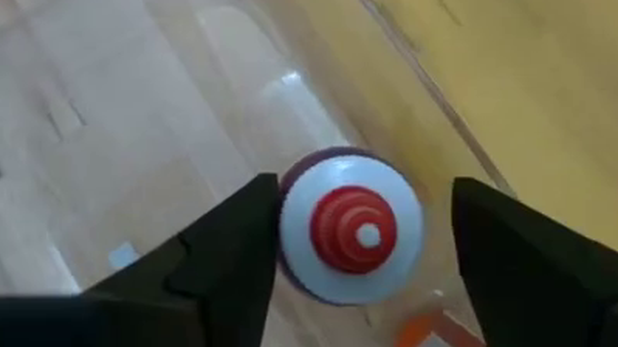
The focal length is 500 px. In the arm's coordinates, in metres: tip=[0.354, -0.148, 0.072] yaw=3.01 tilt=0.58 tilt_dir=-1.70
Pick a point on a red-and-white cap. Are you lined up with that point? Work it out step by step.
Red-and-white cap: pixel (350, 226)
Where the gripper would land: (369, 196)
Offset right in the image ≈ -0.004 m
Offset up in the image ≈ -0.006 m
Image right, in the arm's axes = (cos(yaw), sin(yaw)) = (cos(3.01), sin(3.01)) = (-0.991, 0.131)
Image up, in the arm's axes = (-sin(yaw), cos(yaw)) = (-0.131, -0.991)
Move = offset right × image right + offset up × image up = -0.004 × (-0.991, 0.131) + (-0.006) × (-0.131, -0.991) = (0.005, 0.005) m
Target = tip + move = (0.354, -0.148) + (0.005, 0.005) = (0.359, -0.143) m
Length of the move = √(0.005² + 0.005²) = 0.007 m
Lined up (within 0.02 m)? 0.007 < 0.02, so yes
